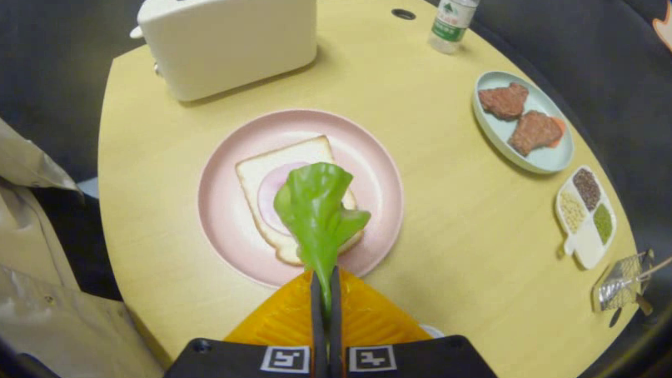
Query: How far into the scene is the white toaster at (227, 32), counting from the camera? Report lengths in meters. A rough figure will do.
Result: 0.23 meters
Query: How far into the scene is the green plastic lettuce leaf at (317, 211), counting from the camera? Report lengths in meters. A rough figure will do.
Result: 0.15 meters
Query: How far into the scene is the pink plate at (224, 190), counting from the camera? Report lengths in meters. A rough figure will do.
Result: 0.26 meters
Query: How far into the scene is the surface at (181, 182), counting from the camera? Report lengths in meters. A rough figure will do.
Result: 0.28 meters
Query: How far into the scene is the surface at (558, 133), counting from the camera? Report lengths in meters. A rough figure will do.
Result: 0.32 meters
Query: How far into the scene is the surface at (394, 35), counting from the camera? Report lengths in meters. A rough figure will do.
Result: 0.43 meters
